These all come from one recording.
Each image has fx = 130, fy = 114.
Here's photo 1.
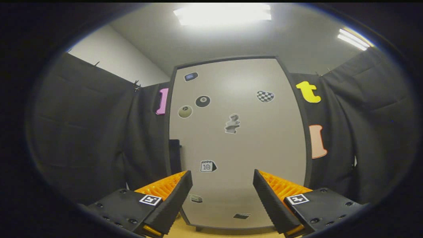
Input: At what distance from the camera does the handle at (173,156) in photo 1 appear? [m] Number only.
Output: 0.30
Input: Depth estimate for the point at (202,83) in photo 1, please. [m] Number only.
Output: 0.37
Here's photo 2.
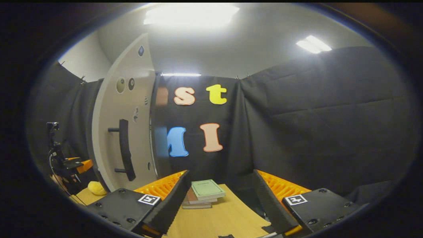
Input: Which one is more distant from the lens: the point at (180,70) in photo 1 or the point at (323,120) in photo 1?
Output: point at (323,120) in photo 1
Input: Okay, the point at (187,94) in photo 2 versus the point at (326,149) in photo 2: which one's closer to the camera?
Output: point at (326,149) in photo 2
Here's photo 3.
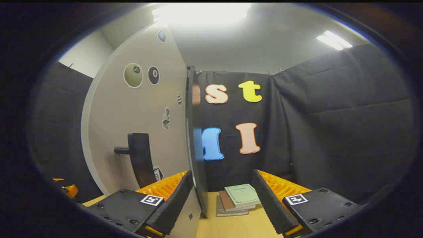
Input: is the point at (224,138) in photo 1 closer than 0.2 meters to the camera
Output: nope
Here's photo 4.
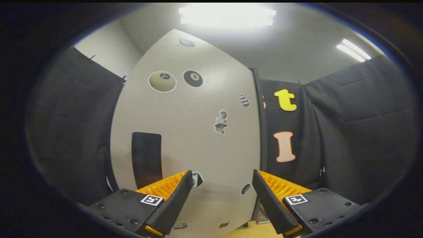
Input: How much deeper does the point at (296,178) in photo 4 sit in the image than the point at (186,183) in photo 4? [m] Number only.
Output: 0.66
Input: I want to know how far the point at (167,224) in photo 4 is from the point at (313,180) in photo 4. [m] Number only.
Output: 1.18
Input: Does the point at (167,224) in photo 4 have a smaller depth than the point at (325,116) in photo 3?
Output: yep
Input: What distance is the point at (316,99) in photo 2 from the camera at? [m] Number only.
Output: 0.55
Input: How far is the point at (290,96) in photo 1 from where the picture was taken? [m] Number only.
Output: 0.29
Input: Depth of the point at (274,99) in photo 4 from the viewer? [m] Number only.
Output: 0.95
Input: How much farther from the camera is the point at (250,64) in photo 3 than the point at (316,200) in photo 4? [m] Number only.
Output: 1.09
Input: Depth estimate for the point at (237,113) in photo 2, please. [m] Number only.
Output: 1.12
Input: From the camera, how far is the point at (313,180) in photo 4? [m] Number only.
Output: 0.72
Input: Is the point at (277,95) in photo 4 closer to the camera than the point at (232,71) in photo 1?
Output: nope
